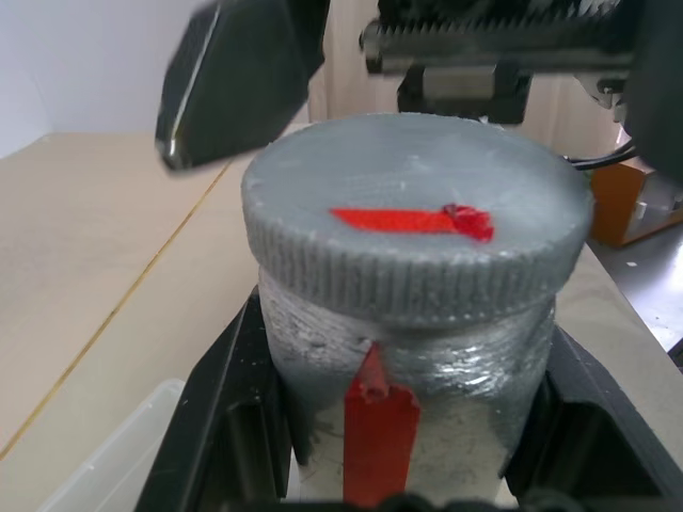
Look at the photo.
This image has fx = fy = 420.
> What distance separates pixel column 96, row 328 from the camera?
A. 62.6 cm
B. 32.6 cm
B. 32.6 cm
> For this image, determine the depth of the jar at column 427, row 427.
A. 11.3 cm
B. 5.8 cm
B. 5.8 cm
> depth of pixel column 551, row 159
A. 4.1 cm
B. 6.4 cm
B. 6.4 cm
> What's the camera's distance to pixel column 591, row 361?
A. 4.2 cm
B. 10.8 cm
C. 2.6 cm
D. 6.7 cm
D. 6.7 cm
